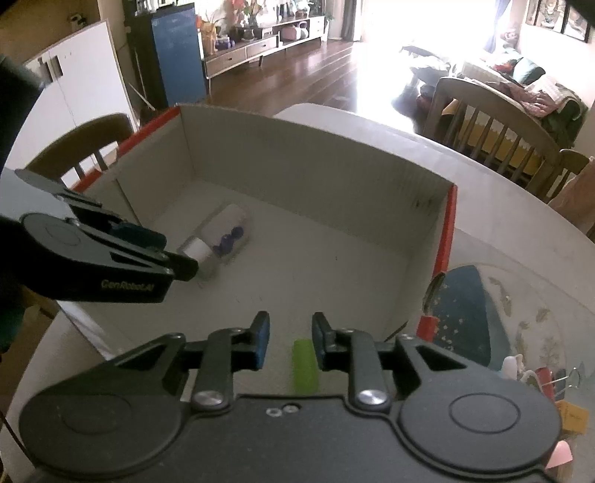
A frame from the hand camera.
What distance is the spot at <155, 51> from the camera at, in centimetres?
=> 133.2
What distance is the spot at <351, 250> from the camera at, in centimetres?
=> 27.2
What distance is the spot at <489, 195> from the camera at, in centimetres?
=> 33.2
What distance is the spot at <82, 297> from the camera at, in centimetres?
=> 9.3
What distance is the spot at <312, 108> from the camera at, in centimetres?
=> 44.3
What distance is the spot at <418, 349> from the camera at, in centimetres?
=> 8.0
